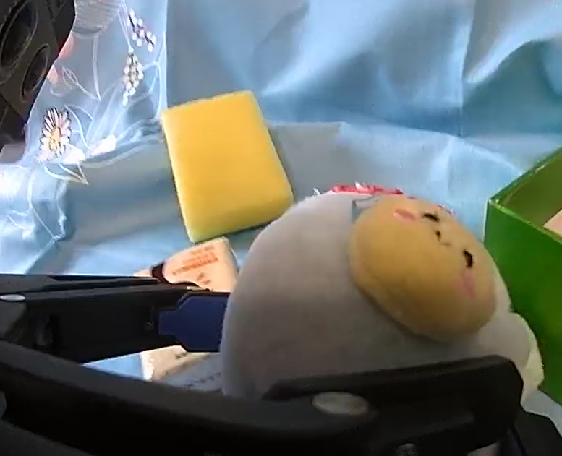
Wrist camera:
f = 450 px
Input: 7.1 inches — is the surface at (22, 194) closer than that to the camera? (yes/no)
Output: No
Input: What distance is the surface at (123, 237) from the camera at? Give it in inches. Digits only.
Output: 11.5
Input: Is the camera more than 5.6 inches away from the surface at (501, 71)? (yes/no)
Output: Yes
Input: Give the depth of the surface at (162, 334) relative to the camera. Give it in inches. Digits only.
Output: 4.7
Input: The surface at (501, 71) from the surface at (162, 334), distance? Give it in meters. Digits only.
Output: 0.246
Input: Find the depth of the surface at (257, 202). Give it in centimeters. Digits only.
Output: 25.0
